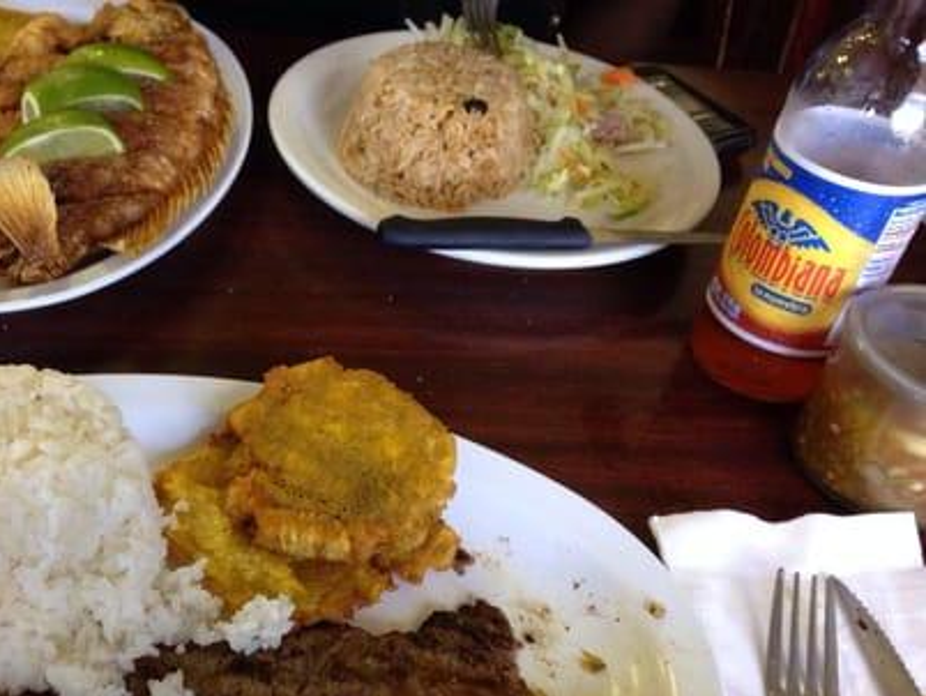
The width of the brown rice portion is 9 cm.
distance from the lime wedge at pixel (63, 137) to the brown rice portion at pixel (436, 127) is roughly 18 cm
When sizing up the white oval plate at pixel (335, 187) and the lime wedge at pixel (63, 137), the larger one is the white oval plate.
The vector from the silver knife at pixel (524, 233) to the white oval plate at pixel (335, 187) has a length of 10 cm.
